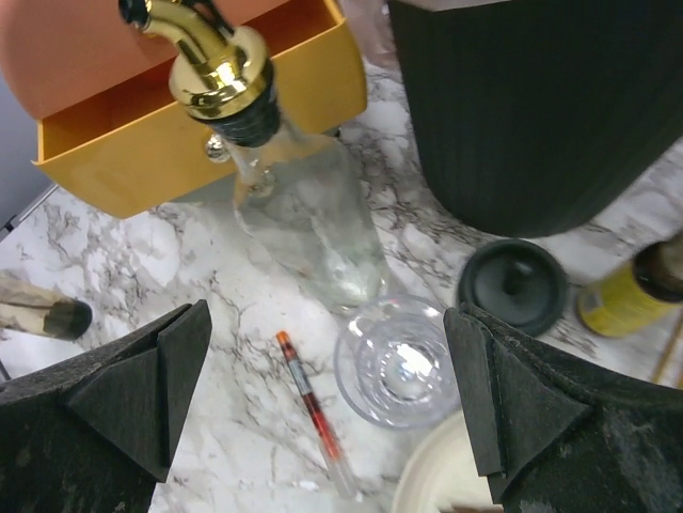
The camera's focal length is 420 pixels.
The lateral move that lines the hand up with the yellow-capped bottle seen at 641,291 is 175mm right.
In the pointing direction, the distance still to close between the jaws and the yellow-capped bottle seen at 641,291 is 56mm.
